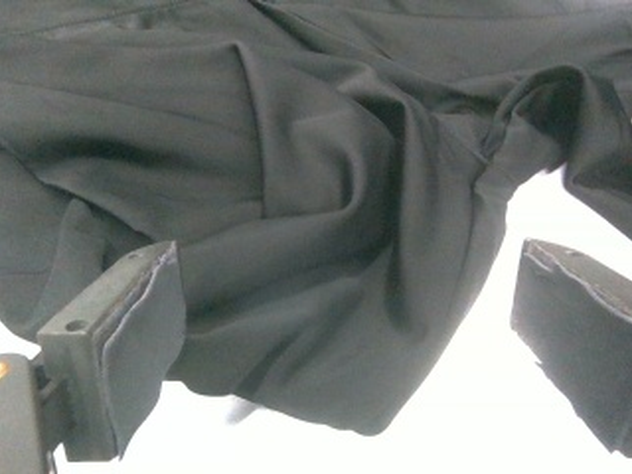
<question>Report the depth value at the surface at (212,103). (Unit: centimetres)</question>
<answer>14.8 cm</answer>
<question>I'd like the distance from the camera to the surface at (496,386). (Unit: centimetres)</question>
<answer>14.7 cm</answer>
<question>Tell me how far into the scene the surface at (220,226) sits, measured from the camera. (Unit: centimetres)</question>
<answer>12.1 cm</answer>
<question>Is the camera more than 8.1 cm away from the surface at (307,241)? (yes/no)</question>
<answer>yes</answer>
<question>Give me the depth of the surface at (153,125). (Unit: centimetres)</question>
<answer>14.2 cm</answer>
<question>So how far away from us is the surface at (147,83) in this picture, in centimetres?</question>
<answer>15.4 cm</answer>
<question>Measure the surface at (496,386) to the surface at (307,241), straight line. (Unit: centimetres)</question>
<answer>8.5 cm</answer>
